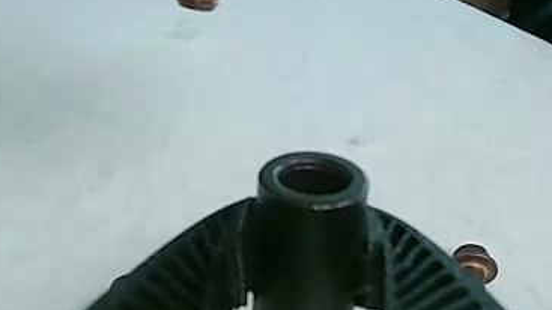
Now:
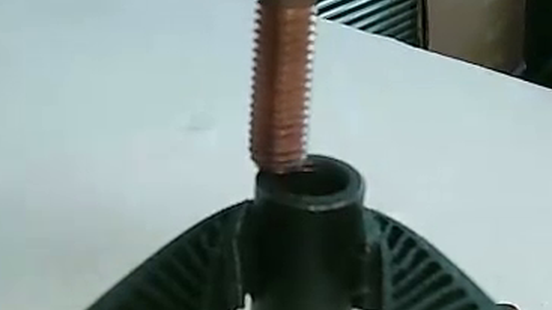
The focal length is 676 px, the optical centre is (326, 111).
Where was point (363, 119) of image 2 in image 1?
[351, 47]
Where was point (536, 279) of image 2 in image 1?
[507, 226]
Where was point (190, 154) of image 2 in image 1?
[170, 60]
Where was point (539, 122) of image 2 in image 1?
[527, 72]
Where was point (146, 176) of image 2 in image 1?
[123, 78]
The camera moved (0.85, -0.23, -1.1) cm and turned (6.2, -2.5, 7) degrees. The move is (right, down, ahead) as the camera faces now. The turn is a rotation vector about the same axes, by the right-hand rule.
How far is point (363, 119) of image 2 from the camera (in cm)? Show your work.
Match in image 1: (351, 47)
Lens distortion: small
Corrected for the turn = (351, 47) rotated by (-6.2, 2.5, -7) degrees = (377, 116)
Disparity in x = 377 - 363 = 14 px
Pixels from centre = 377 - 326 = 51 px
Depth = (focal length · move right - pixels from centre · move ahead) / disparity = (676 · 0.85 - 51 · (-1.1)) / 14 = (574.6 - (-56.1)) / 14 = 630.7 / 14 = 45.1 cm
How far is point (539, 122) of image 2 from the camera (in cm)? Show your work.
Match in image 1: (527, 72)
Lens distortion: small
Corrected for the turn = (527, 72) rotated by (-6.2, 2.5, -7) degrees = (557, 119)
Disparity in x = 557 - 539 = 18 px
Pixels from centre = 557 - 326 = 231 px
Depth = (focal length · move right - pixels from centre · move ahead) / disparity = (676 · 0.85 - 231 · (-1.1)) / 18 = (574.6 - (-254.1)) / 18 = 828.7 / 18 = 46.0 cm
